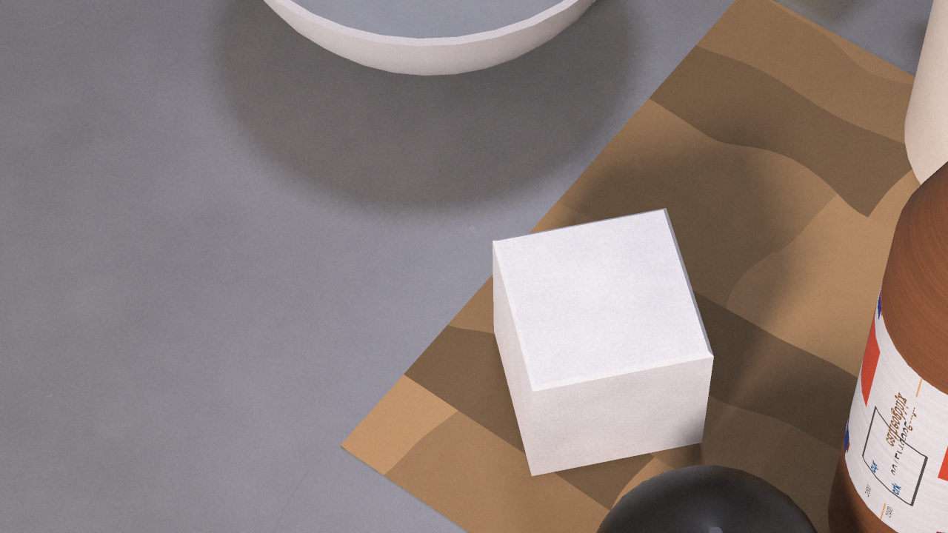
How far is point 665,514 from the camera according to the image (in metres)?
0.591

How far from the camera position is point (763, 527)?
0.588 m

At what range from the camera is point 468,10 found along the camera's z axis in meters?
0.763

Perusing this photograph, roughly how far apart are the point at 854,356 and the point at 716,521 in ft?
0.404

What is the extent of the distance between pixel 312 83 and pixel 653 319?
172mm

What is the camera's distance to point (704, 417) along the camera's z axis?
66.1cm

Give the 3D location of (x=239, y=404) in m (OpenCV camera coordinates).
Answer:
(-0.071, 0.042, 0.685)

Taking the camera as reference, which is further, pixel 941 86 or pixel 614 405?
pixel 941 86

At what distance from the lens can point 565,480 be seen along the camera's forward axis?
26.32 inches

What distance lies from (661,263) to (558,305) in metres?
0.033

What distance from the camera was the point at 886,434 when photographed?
584 millimetres

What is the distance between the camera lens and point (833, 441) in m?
0.674

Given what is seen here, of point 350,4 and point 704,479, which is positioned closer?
point 704,479

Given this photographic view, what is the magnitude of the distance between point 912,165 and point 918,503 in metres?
0.164

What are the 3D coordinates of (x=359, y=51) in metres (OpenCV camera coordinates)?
(-0.035, -0.067, 0.705)

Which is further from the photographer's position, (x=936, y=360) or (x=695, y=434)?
(x=695, y=434)

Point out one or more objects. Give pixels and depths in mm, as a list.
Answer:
- block (601, 341): 634 mm

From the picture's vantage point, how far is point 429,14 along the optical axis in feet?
2.502
